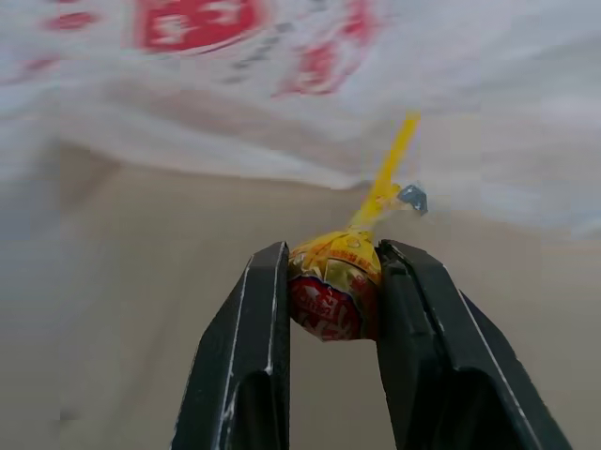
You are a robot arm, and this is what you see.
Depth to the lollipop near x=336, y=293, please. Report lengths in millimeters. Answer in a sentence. The lollipop near x=336, y=293 sits 76 mm from the camera.
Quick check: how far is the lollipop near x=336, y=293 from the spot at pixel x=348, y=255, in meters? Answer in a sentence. The actual distance between the lollipop near x=336, y=293 and the spot at pixel x=348, y=255 is close to 0.009 m.
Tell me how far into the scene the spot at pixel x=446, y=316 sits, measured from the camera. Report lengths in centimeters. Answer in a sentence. The distance between the lens and the spot at pixel x=446, y=316 is 6.3 cm.
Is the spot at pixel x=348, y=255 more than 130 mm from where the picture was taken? No
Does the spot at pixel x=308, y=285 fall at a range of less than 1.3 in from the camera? No
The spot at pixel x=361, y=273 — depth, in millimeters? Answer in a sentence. Relative to the camera, the spot at pixel x=361, y=273 sits at a depth of 78 mm.
